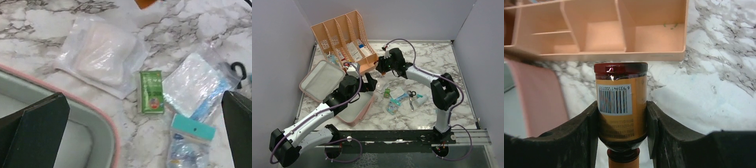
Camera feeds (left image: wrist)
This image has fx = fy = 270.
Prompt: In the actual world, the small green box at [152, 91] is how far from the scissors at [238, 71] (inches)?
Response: They're about 7.3 in apart.

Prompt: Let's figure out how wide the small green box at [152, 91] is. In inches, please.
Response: Maybe 1.4 in.

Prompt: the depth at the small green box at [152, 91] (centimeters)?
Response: Maybe 35.8 cm.

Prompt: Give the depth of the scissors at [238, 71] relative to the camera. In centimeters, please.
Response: Depth: 46.7 cm.

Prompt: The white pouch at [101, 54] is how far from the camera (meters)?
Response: Its depth is about 0.336 m.

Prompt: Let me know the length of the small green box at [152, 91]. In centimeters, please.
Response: About 5.8 cm, I think.

